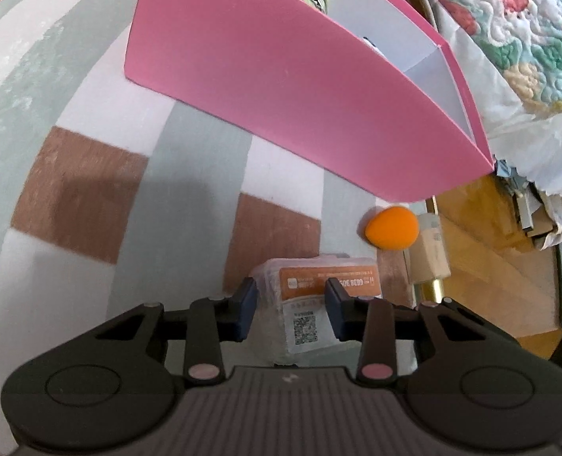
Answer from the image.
**Question:** the camera and the spot at pixel (149, 291) less than 90 millimetres apart?
**Answer:** no

**Question:** Checking: how far is the spot at pixel (60, 160) from my camera right now?
**Answer:** 133 millimetres

**Question:** what is distance between the spot at pixel (195, 53) and the spot at pixel (118, 68)
**Answer:** 71 millimetres

**Question:** what depth is the spot at pixel (118, 68) at
**Answer:** 165 millimetres

